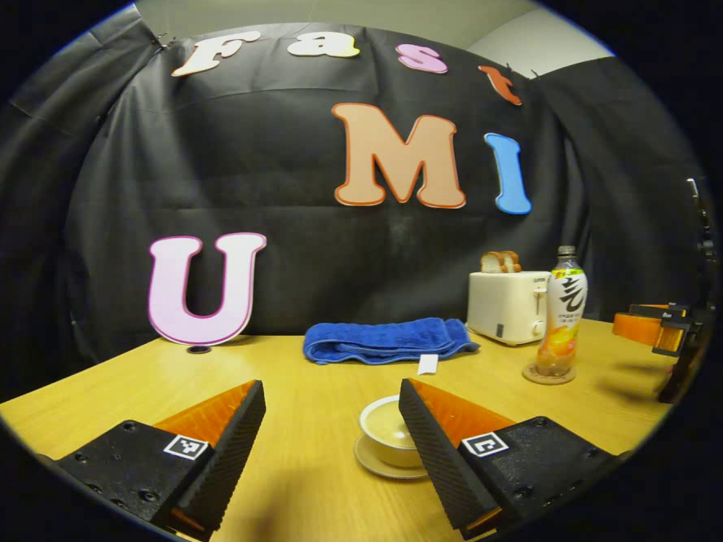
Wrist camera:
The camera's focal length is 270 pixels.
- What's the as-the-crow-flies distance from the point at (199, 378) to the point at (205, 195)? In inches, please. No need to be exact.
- 21 inches
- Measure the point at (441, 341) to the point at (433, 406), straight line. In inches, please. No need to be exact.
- 17 inches
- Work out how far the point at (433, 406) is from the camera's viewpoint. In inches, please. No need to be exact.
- 4 inches
